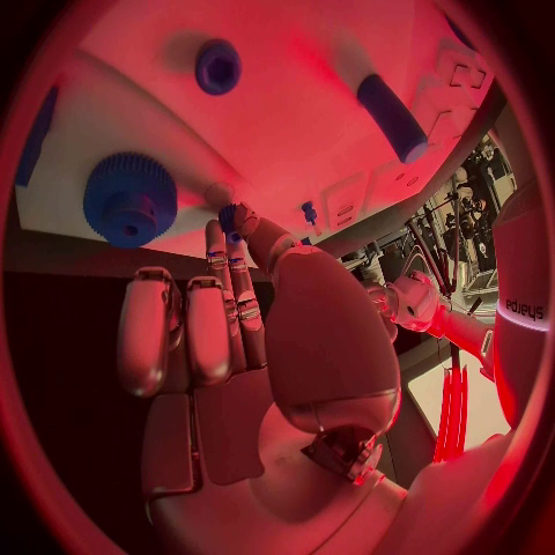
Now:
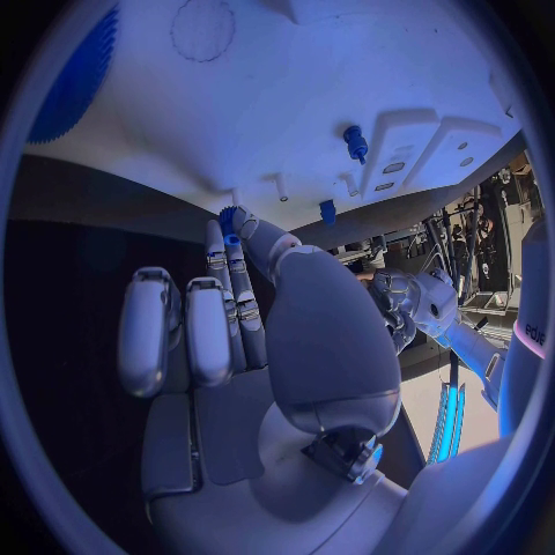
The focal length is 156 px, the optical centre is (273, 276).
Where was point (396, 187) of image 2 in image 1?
[356, 217]
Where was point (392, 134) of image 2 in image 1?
[333, 199]
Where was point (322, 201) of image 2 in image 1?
[300, 240]
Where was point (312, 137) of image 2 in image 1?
[281, 215]
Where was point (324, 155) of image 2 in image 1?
[292, 220]
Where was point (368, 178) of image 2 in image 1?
[328, 221]
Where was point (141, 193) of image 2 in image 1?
[179, 258]
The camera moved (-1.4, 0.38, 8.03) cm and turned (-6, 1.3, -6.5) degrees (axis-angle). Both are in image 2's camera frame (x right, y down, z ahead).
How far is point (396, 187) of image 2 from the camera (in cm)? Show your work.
In image 1: (356, 217)
Lens distortion: too large to triangulate
Depth by eye ≈ 15.5 cm
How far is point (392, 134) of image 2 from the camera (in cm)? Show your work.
In image 1: (333, 199)
Lens distortion: too large to triangulate
Depth by eye ≈ 7.6 cm
